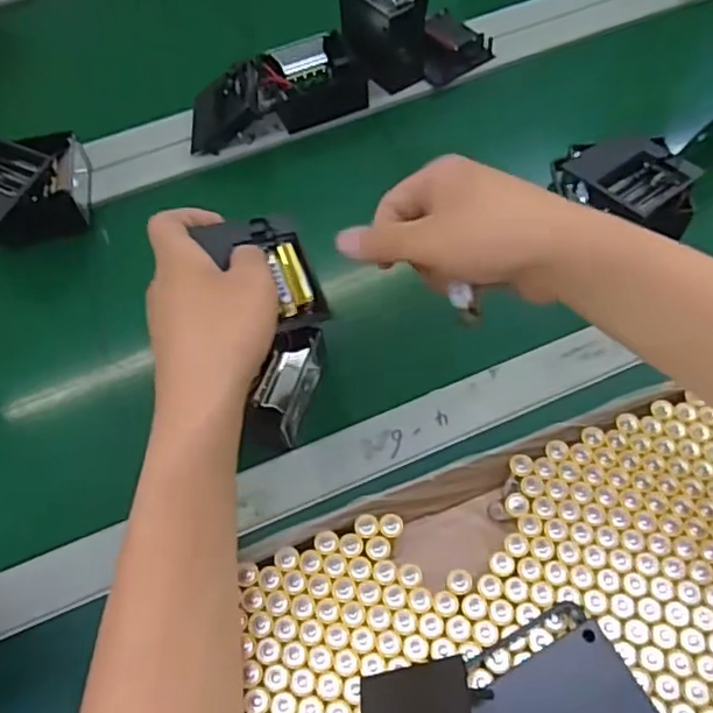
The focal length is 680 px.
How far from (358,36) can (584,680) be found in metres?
0.581

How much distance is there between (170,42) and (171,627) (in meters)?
0.968

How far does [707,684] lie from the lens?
0.340 metres

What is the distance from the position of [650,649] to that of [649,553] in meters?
0.050

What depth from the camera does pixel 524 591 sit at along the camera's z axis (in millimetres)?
369

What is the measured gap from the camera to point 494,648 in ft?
1.165

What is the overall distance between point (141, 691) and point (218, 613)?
47 mm

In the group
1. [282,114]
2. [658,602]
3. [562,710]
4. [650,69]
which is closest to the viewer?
[562,710]

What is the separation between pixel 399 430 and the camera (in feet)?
1.564

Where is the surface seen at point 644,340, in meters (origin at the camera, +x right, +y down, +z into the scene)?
(0.143, -0.008, 0.335)

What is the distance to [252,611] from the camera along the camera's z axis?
0.374 metres

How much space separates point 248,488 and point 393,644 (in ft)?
0.508

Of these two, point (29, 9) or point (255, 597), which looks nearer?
point (255, 597)

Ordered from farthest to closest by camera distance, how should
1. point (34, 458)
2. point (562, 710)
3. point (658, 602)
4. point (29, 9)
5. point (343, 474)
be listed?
point (34, 458) → point (29, 9) → point (343, 474) → point (658, 602) → point (562, 710)

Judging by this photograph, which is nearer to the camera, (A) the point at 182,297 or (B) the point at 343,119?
(A) the point at 182,297

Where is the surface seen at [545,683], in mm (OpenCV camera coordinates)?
(86, 149, 308)

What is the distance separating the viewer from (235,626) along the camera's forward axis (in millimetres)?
348

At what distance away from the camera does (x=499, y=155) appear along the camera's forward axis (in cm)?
79.4

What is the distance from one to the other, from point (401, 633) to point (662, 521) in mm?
160

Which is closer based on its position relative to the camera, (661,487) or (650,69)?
(661,487)

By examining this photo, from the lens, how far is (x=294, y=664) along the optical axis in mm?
359

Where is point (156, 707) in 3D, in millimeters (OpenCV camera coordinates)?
(-89, 157, 304)

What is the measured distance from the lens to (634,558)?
373 millimetres
